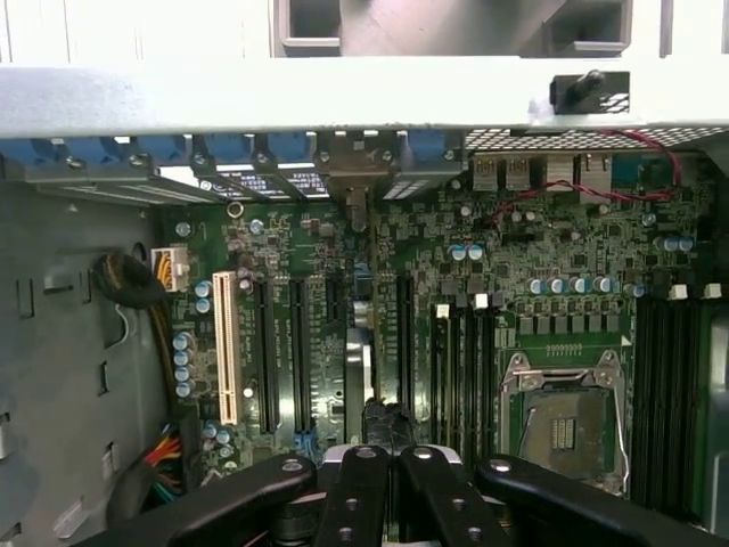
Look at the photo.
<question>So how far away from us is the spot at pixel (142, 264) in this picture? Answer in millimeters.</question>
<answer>226 millimeters</answer>
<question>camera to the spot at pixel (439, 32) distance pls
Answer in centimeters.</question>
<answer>26.3 centimeters</answer>
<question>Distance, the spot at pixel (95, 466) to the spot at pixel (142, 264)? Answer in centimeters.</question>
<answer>9.5 centimeters</answer>
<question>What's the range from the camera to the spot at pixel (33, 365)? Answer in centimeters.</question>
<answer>15.9 centimeters</answer>
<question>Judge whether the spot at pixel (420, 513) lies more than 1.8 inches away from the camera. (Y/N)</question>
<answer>Y</answer>
